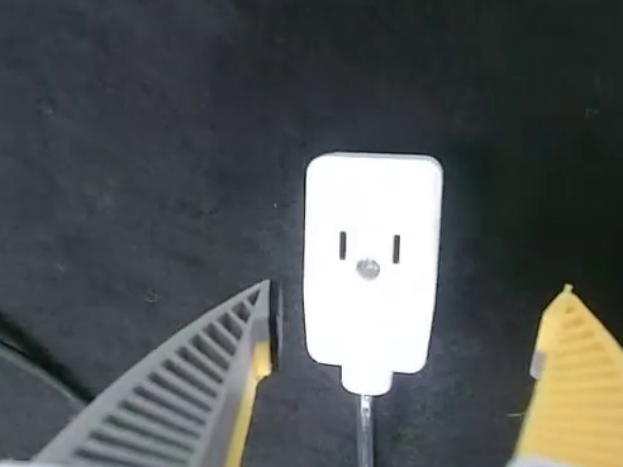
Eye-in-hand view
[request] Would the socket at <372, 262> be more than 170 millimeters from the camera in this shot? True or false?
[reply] false
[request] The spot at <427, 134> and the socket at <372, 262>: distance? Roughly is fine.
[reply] 4 centimeters
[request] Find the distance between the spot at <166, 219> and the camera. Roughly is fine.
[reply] 16 centimeters
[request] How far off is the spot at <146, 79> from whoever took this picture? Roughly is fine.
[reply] 15 centimeters
